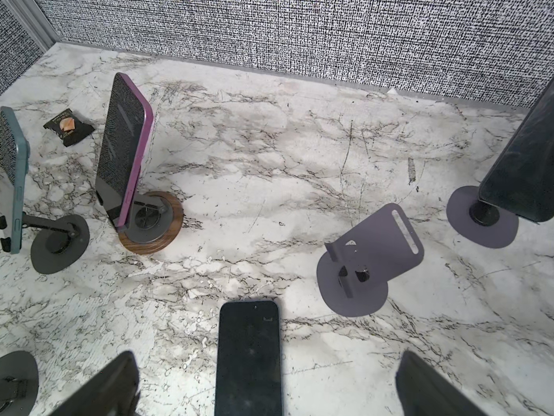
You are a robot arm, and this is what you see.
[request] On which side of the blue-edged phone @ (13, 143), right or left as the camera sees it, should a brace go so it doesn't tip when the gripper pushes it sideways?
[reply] left
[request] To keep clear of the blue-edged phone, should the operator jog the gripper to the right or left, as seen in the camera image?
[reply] right
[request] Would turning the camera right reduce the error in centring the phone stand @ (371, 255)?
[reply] yes
